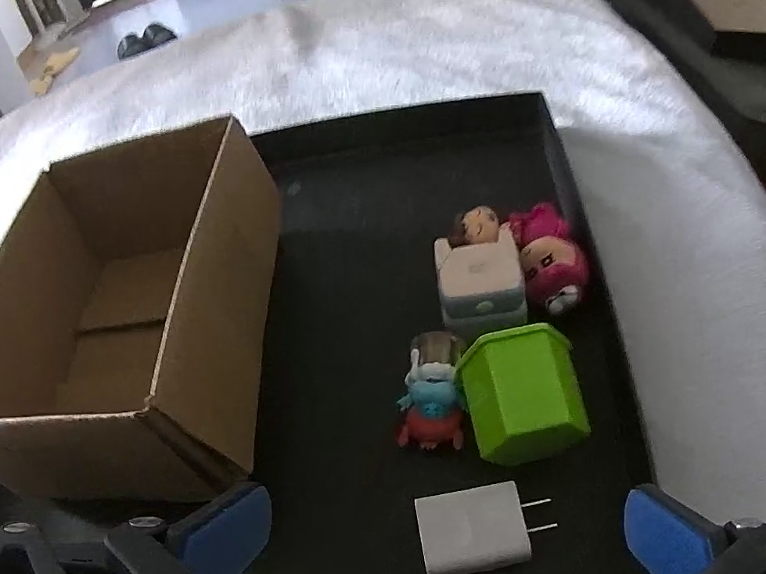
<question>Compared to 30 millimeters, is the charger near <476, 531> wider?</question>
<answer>Yes.</answer>
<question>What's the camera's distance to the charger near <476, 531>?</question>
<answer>22.5 centimeters.</answer>
